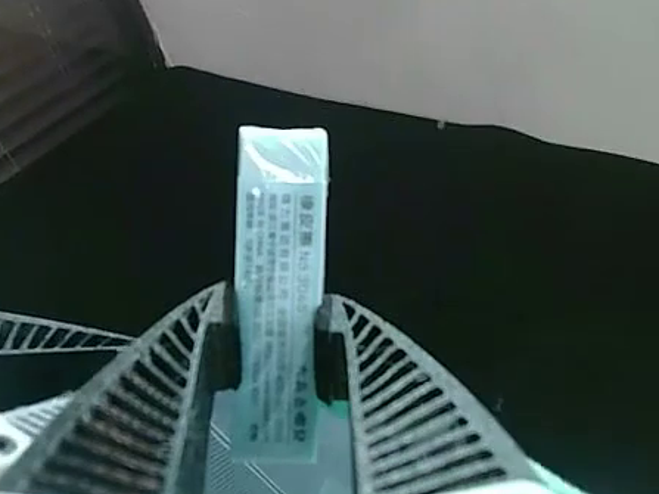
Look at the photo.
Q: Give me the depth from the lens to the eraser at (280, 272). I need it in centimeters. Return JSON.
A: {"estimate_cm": 13.0}
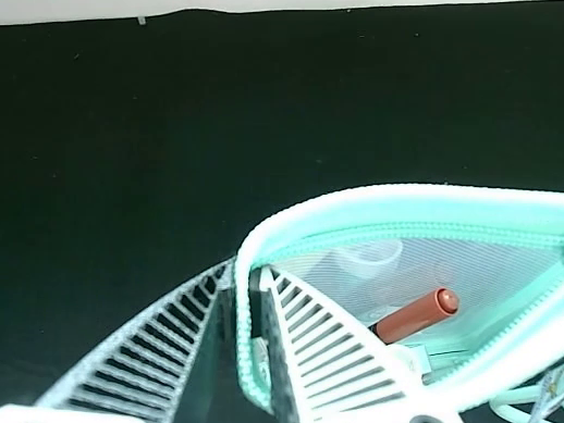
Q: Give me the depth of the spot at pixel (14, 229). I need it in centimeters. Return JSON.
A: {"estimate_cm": 31.4}
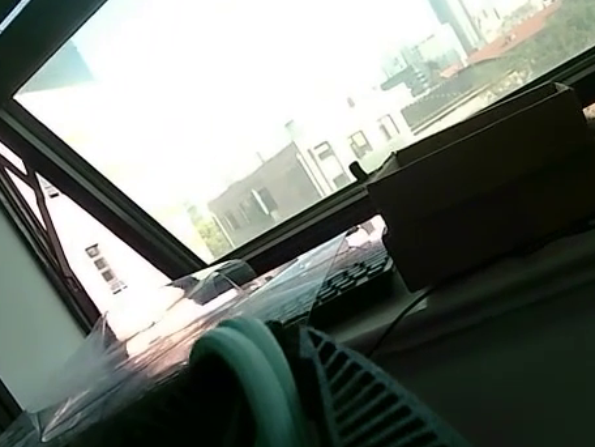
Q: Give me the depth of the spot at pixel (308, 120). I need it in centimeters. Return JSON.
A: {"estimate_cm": 83.6}
